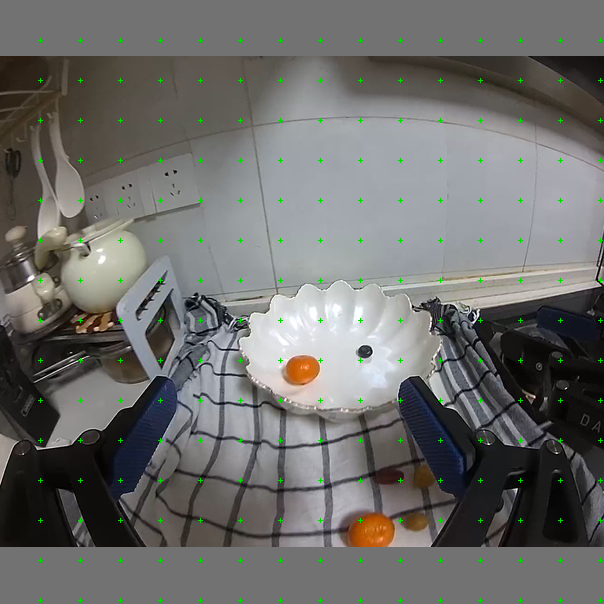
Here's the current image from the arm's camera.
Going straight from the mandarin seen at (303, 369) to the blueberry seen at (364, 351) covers 0.11 m.
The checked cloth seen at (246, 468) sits 0.28 m from the camera.
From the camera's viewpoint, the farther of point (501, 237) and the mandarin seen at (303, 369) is point (501, 237).
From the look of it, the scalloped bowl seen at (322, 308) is 0.49 m from the camera.
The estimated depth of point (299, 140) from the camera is 0.39 m.
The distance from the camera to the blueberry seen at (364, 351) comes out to 0.41 m.
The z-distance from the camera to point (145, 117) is 0.34 m.
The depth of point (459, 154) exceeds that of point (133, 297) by 0.07 m.
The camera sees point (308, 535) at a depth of 0.21 m.
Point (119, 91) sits 0.31 m from the camera.
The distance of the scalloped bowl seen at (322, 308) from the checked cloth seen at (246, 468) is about 0.30 m.
